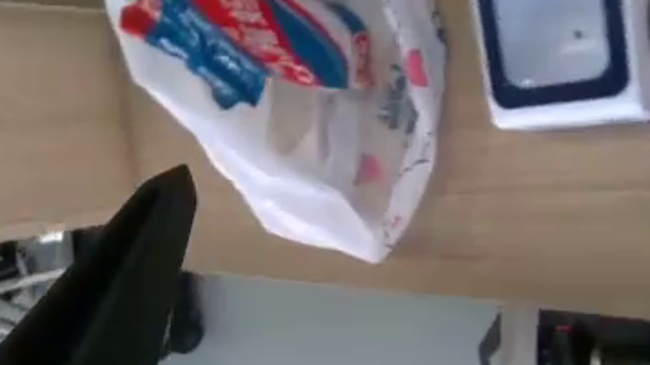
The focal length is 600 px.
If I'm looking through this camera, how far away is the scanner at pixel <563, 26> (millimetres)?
~323 mm
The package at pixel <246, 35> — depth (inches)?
~17.5 in
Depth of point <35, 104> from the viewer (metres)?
~0.738 m
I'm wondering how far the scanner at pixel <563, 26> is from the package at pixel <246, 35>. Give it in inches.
~8.9 in
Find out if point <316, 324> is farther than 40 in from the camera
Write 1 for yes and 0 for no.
1
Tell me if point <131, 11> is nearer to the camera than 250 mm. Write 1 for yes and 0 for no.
0
